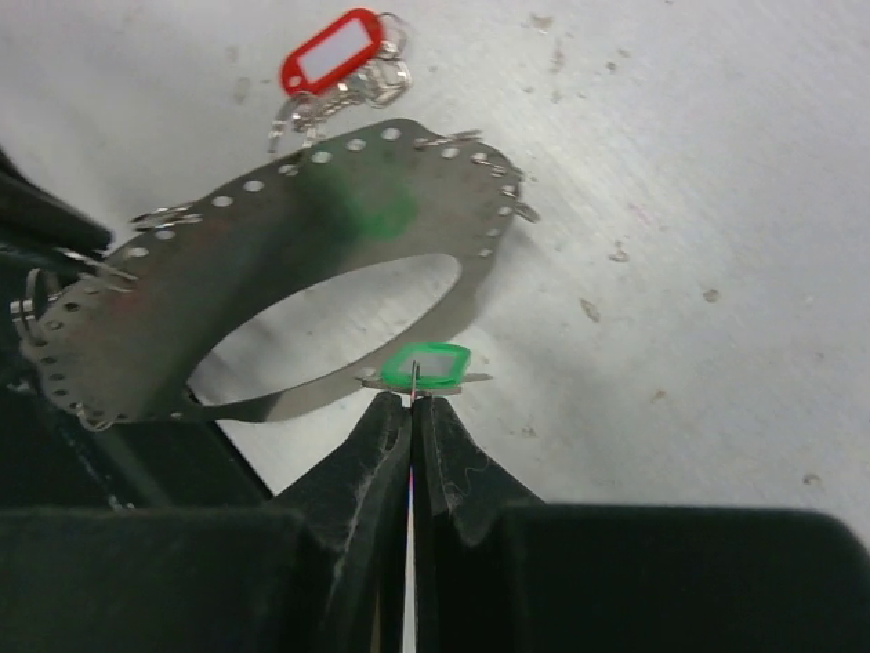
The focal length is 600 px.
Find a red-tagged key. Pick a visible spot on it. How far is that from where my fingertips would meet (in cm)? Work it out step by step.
Where the fingertips would meet: pixel (410, 404), depth ~ 14.9 cm
Red-tagged key: pixel (343, 47), depth ~ 24.6 cm
Forward = object depth - fingertip depth = 24.6 - 14.9 = 9.7 cm
Right of the fingertips ~ -3.0 cm
Down from the fingertips ~ -13.5 cm
Total distance = sqrt(forward**2 + right**2 + down**2) = sqrt(9.7**2 + (-3.0)**2 + (-13.5)**2) = 16.9 cm
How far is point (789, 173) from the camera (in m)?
0.217
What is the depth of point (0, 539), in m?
0.033
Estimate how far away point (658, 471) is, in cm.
23.3
